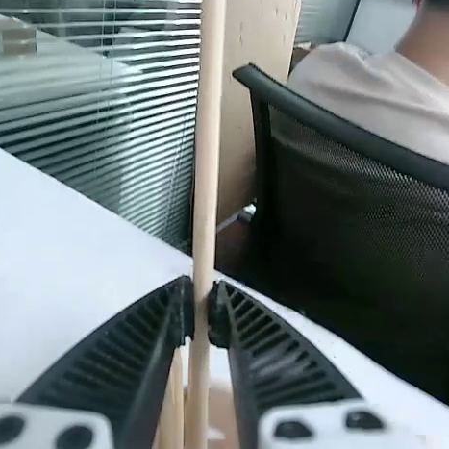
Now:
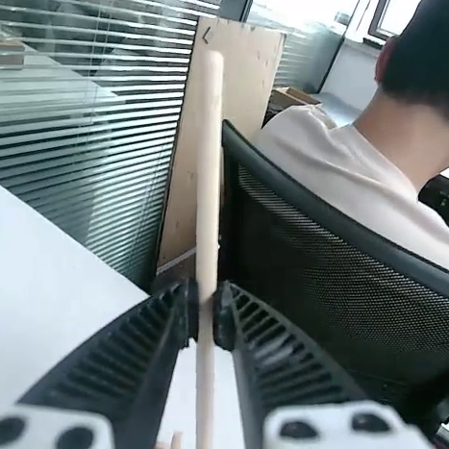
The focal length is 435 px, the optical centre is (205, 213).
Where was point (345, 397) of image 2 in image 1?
on the gripper
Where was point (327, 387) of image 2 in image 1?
on the gripper
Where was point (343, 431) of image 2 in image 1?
on the gripper
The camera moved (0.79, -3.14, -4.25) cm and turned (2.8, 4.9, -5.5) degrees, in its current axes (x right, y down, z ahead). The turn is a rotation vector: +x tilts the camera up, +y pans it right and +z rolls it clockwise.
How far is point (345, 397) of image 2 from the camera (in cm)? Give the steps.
In image 1: it moves with the camera, so can't triangulate
Depth by eye: about 8.5 cm
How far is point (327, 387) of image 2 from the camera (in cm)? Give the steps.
In image 1: it moves with the camera, so can't triangulate
Depth by eye: about 8.8 cm
